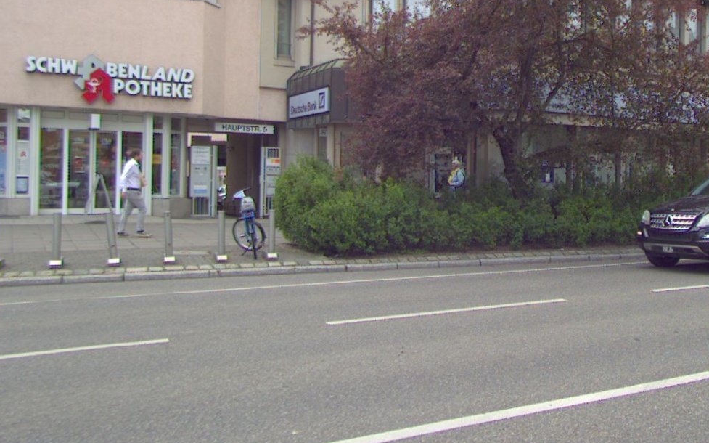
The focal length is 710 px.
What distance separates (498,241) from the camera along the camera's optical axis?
550 inches

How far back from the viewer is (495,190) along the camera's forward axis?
14.7 meters

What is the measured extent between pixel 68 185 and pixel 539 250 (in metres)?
15.6

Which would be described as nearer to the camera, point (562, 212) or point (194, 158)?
point (562, 212)

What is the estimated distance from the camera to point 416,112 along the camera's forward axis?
13415 mm

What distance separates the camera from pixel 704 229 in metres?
11.2

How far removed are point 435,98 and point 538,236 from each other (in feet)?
11.6

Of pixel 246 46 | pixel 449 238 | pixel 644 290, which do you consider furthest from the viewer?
pixel 246 46

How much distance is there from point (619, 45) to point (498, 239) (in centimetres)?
543

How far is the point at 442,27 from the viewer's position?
14.0m

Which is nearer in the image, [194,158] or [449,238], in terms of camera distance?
[449,238]

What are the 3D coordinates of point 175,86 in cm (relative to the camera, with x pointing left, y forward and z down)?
(475, 1962, -350)

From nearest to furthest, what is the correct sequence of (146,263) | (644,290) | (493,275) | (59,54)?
(644,290) < (493,275) < (146,263) < (59,54)

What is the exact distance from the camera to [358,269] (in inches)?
438

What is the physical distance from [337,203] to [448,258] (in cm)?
217

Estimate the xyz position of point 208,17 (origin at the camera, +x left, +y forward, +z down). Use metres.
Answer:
(4.05, 20.25, -5.51)

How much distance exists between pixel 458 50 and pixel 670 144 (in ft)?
17.3

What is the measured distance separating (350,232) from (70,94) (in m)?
9.96

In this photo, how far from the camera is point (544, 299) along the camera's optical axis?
7.82 m

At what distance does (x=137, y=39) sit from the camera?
19.3m

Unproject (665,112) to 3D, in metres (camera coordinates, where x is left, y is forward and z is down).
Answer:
(-7.17, 15.72, -2.39)

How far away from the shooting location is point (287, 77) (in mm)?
21244

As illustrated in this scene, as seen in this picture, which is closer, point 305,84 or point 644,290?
point 644,290
